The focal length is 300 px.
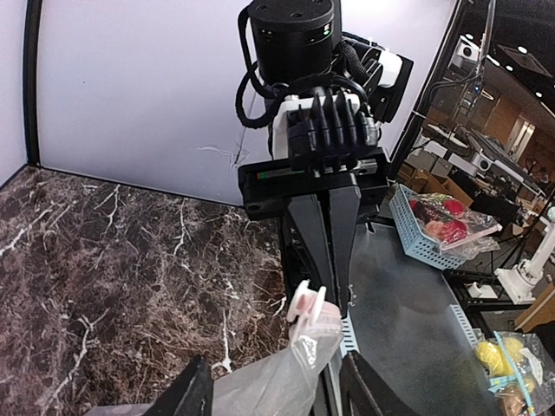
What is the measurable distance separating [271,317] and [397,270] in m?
0.39

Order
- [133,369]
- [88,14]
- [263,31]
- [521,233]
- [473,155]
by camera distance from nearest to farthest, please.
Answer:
[263,31] → [133,369] → [88,14] → [473,155] → [521,233]

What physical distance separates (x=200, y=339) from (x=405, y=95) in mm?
708

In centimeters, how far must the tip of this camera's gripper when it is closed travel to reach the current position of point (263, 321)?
42.3

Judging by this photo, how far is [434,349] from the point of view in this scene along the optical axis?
0.52m

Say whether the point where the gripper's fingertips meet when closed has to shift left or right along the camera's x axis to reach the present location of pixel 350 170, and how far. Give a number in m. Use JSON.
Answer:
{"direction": "right", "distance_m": 0.049}

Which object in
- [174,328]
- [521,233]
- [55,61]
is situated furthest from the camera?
[521,233]

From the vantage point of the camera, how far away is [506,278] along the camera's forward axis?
763 millimetres

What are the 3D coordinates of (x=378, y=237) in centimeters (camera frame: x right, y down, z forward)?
(31.3, 8.0, 82.1)

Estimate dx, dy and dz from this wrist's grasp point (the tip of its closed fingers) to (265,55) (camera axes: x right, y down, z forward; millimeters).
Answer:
(-5, -158, 90)

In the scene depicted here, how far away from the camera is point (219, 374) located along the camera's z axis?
38.6cm

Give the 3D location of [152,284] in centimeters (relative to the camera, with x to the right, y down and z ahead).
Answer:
(-20.6, 13.1, 48.1)

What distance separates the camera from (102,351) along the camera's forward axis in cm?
35.3

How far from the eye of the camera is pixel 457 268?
2.483 ft

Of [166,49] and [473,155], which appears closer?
[166,49]

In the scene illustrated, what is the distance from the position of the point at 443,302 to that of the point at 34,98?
1.21 metres

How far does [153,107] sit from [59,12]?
36.6 cm

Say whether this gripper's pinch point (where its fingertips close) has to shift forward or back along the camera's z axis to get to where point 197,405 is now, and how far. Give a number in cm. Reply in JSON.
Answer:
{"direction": "back", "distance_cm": 3.0}

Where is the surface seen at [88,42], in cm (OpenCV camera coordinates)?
(-43.1, -39.6, 53.9)

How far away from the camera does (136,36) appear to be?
54.9 cm

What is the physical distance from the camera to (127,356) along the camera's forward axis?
362mm

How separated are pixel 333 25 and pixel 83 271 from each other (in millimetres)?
521

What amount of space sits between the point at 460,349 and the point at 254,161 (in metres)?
0.69

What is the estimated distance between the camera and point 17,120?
1.844ft

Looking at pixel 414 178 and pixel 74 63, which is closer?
pixel 74 63

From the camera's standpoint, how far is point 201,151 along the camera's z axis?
725mm

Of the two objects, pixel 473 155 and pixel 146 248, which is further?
pixel 473 155
